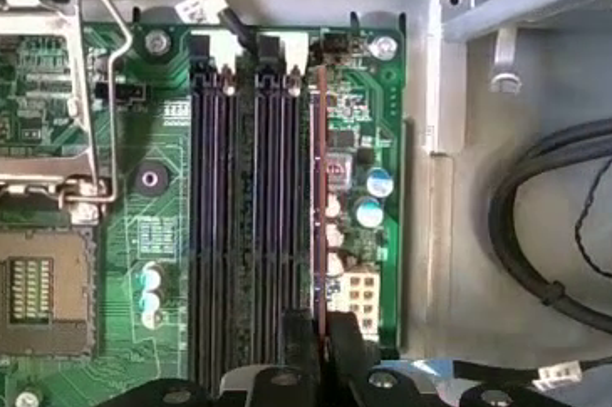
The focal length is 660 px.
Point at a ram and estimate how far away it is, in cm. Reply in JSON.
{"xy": [319, 203], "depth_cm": 20.4}
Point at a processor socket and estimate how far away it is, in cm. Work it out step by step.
Location: (31, 295)
Edge pixels: (31, 230), (31, 354)
Size in pixels = 354 − 230 = 124 px
Actual size ≈ 4.0 cm
Depth = focal length × actual size ÷ size in pixels = 660 × 4.0 ÷ 124 = 21.3 cm
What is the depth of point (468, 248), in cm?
22.8
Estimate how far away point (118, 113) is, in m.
0.21
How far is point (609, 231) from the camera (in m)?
0.23
